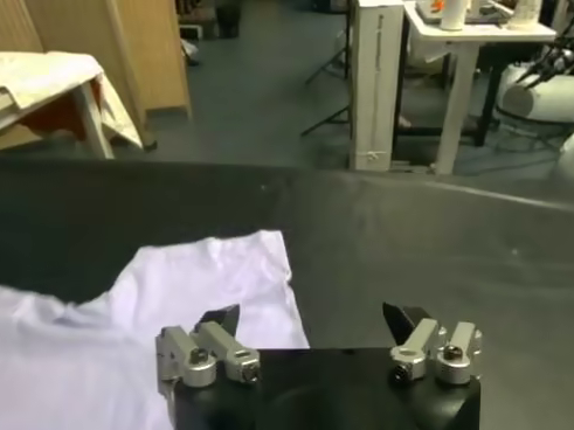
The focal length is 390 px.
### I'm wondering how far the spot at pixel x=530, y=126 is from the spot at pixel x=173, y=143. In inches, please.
The distance is about 86.8 in.

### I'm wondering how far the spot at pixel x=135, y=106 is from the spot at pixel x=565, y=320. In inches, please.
The distance is about 89.4 in.

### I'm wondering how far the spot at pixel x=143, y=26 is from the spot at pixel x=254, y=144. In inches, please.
The distance is about 36.9 in.

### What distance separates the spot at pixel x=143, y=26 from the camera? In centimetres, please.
227.3 cm.

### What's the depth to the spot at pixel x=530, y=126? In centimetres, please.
The camera is 231.5 cm from the spot at pixel x=530, y=126.

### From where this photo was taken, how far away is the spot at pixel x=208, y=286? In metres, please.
It's 0.353 m away.

